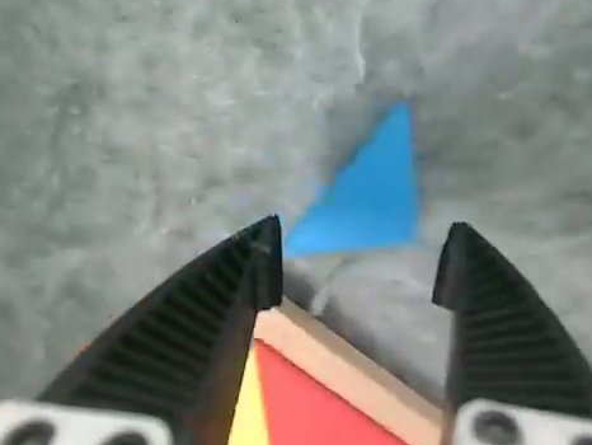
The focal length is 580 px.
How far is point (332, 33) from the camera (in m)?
0.149
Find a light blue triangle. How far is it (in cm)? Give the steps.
Position in the image: (369, 197)
Opposite edges: (336, 172), (415, 239)
Size in pixels = sqrt((415 - 336)^2 + (239 - 172)^2) = 104 px
Real size: about 2.8 cm
Depth = focal length * real size / size in pixels = 580 * 2.8 / 104 = 15.6 cm
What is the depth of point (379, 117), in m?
0.152
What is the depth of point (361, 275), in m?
0.165
